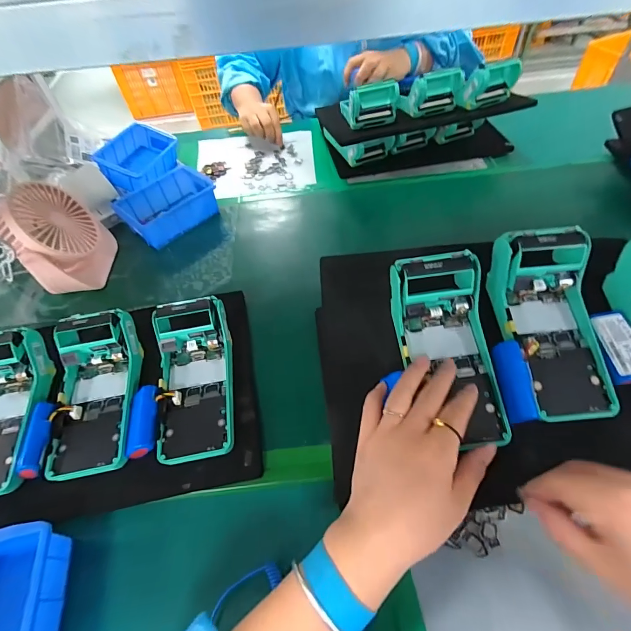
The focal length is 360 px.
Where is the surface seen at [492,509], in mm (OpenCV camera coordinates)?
(166, 181, 334)

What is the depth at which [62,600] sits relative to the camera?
30.6 cm

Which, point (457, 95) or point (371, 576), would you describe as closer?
point (371, 576)

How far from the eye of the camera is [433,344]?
1.127 ft

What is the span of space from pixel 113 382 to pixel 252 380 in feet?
0.52

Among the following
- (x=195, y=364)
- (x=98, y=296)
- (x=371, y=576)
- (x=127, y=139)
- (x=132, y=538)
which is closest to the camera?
(x=371, y=576)

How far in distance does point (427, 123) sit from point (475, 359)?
48.3 centimetres

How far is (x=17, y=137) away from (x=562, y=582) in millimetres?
907

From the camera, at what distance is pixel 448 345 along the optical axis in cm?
34.2

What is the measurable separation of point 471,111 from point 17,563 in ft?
2.80

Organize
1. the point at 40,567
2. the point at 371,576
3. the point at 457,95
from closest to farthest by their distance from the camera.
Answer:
the point at 371,576
the point at 40,567
the point at 457,95

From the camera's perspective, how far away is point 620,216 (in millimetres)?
627

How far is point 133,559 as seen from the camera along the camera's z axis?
327 millimetres

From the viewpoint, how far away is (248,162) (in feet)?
2.38

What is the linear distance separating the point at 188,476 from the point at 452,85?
27.25 inches

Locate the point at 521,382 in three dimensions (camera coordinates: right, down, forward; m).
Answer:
(0.176, 0.058, 0.305)

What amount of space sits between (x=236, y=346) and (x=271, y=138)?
1.621 feet

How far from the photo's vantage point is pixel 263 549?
1.062 ft

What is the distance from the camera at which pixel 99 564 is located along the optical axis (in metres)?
0.32

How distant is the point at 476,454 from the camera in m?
0.28

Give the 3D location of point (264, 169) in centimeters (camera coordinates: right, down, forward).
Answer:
(-10.2, -29.0, 71.1)

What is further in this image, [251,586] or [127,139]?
[127,139]

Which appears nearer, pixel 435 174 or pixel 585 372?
pixel 585 372
